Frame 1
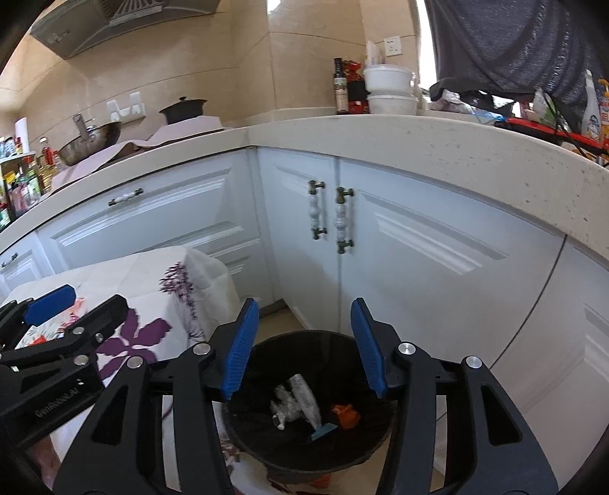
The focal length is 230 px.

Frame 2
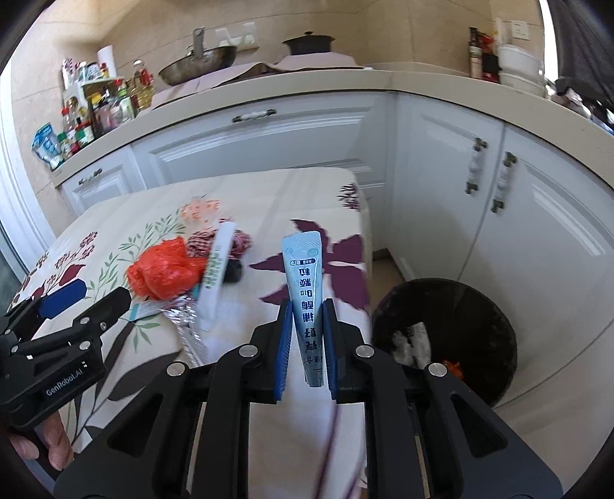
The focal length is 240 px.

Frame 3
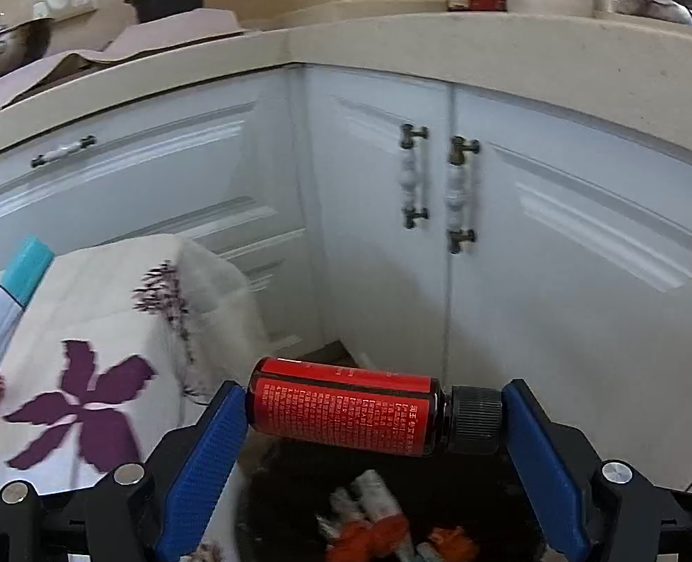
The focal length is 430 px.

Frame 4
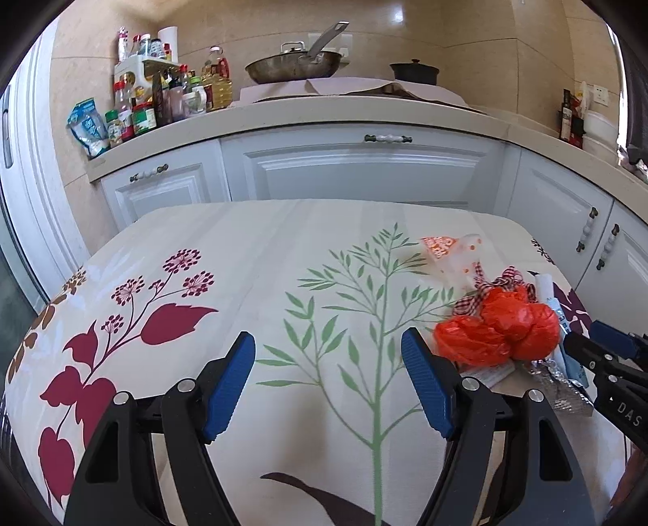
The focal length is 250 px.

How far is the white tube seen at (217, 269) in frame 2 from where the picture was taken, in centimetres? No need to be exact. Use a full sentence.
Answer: The white tube seen at (217, 269) in frame 2 appears at a camera distance of 19 centimetres.
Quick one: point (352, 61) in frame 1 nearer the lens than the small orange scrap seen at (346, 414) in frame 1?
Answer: No.
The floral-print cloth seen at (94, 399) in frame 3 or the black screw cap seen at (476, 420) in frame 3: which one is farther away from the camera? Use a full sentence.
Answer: Between the black screw cap seen at (476, 420) in frame 3 and the floral-print cloth seen at (94, 399) in frame 3, the one that lies farther from the camera is the floral-print cloth.
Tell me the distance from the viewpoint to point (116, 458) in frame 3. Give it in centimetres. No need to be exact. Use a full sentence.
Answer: The camera is separated from point (116, 458) in frame 3 by 19 centimetres.
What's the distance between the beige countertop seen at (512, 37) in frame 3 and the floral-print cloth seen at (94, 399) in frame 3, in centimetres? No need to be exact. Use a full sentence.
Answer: The estimated distance from the floral-print cloth seen at (94, 399) in frame 3 to the beige countertop seen at (512, 37) in frame 3 is 36 centimetres.
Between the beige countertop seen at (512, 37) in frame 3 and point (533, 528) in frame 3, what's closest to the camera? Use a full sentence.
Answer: Comparing how far the beige countertop seen at (512, 37) in frame 3 and point (533, 528) in frame 3 are from the camera, the nearer is the beige countertop seen at (512, 37) in frame 3.
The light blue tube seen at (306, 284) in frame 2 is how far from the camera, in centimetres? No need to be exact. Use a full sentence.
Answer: The camera sees the light blue tube seen at (306, 284) in frame 2 at a depth of 13 centimetres.
